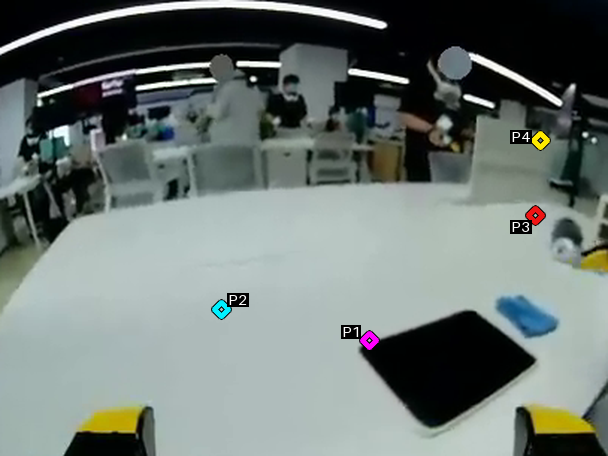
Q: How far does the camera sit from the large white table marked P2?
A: Its depth is about 48.6 centimeters.
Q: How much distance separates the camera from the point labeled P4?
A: Its depth is about 121.5 centimeters.
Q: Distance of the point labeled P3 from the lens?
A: Approximately 111.5 centimeters.
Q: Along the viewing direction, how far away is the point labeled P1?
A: It's roughly 42.0 centimeters from the lens.
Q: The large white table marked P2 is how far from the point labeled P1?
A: About 23.7 centimeters.
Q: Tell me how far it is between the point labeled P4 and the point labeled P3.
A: I'd say 43.0 centimeters.
